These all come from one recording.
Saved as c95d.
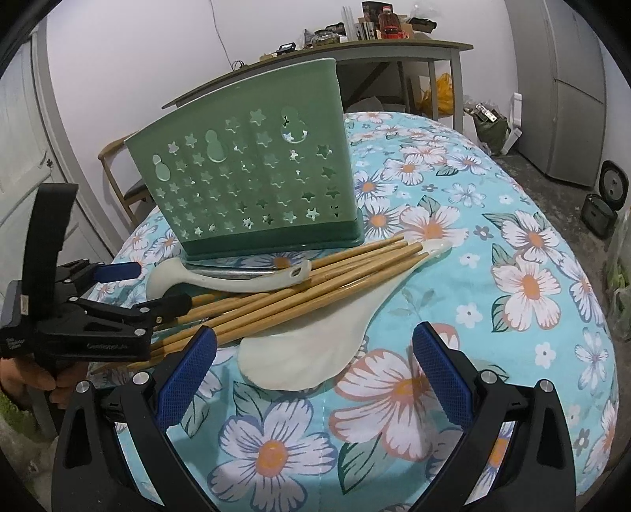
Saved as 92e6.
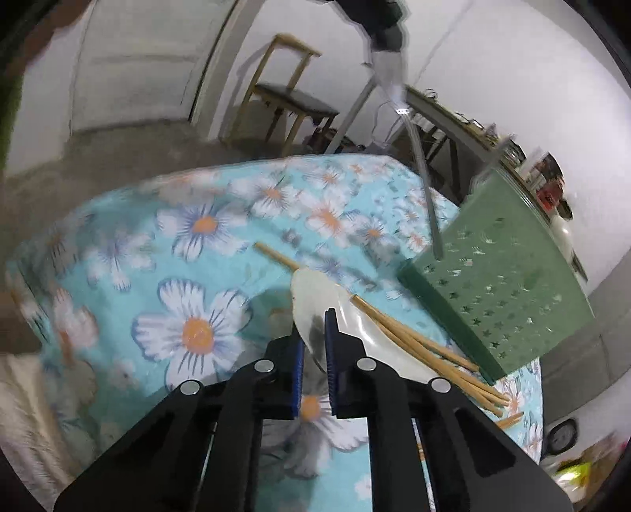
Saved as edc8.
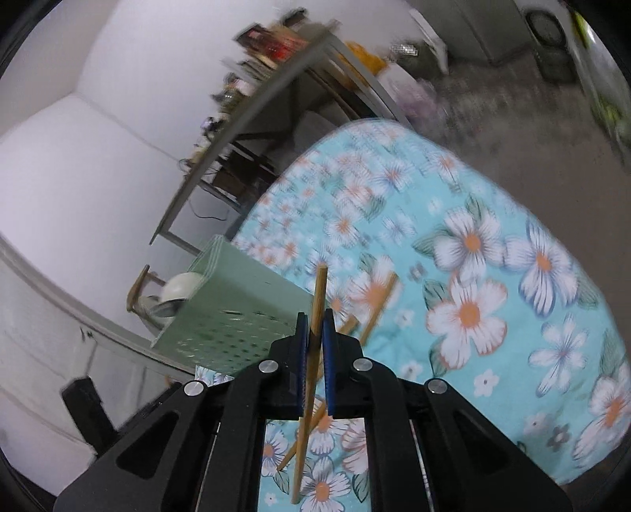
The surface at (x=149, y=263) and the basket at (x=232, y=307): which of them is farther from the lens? the surface at (x=149, y=263)
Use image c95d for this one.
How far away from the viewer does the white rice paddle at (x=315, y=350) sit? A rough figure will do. 132 mm
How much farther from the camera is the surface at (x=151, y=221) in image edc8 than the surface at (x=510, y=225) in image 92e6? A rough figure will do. 1409 mm
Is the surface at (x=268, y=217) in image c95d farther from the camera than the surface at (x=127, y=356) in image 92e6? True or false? true
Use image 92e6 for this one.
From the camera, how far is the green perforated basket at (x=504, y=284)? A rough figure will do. 163 mm
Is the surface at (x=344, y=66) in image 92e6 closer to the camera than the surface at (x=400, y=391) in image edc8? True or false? false
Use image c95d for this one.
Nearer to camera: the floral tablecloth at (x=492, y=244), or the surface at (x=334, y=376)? the surface at (x=334, y=376)
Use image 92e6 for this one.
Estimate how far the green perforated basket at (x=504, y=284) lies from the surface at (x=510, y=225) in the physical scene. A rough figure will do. 53 mm
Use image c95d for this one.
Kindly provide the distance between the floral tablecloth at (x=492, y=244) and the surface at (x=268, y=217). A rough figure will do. 185 mm
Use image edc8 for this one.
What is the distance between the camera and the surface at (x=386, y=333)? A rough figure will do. 193 mm
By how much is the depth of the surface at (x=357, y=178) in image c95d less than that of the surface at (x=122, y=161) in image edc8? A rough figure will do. 1237 mm
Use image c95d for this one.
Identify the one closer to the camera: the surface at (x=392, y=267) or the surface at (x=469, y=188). the surface at (x=392, y=267)
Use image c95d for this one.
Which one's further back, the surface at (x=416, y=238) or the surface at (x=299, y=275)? the surface at (x=416, y=238)
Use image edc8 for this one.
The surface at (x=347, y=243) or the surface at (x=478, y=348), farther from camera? the surface at (x=347, y=243)
